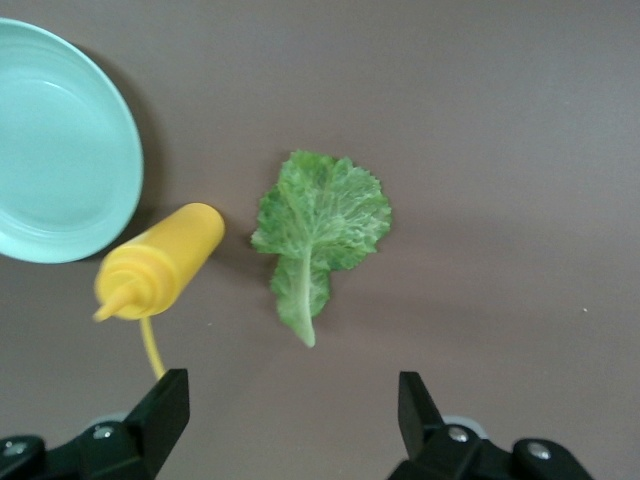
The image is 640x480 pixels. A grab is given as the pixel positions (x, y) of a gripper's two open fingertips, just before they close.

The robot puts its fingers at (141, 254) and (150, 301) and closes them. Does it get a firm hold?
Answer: No

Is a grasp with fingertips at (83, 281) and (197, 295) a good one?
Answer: Yes

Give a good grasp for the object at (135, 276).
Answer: [[72, 291], [209, 268]]

